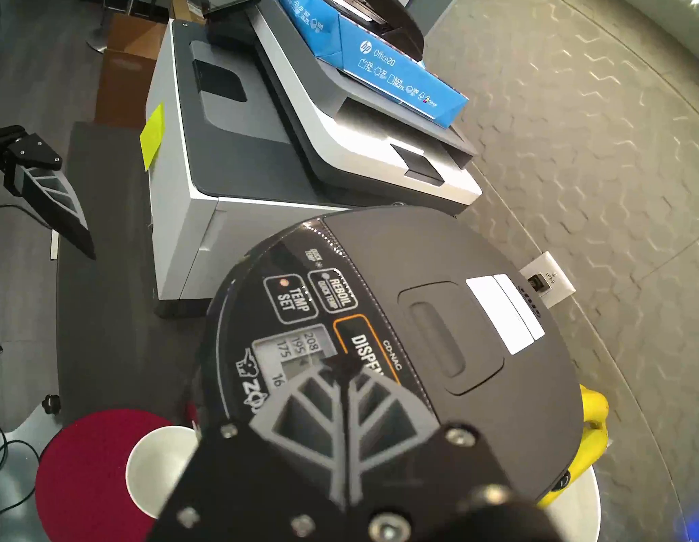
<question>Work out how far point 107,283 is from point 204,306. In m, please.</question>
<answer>About 0.132 meters, straight-line.</answer>
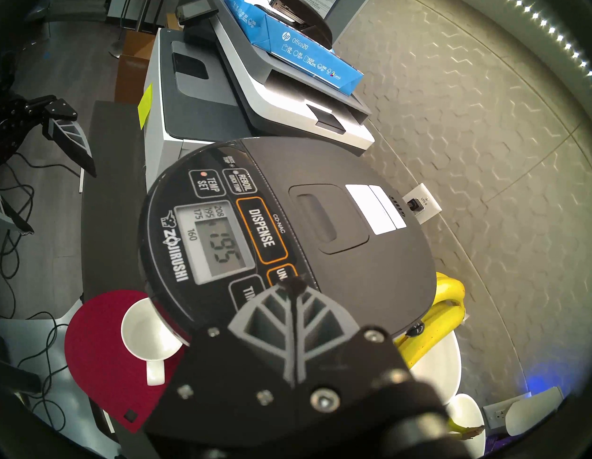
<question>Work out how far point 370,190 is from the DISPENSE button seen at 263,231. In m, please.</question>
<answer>About 0.137 meters, straight-line.</answer>
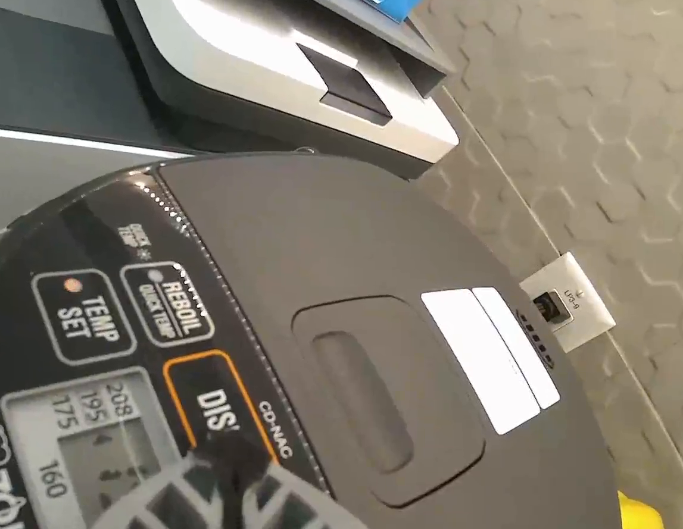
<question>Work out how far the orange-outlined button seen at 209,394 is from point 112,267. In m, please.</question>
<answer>About 0.038 meters, straight-line.</answer>
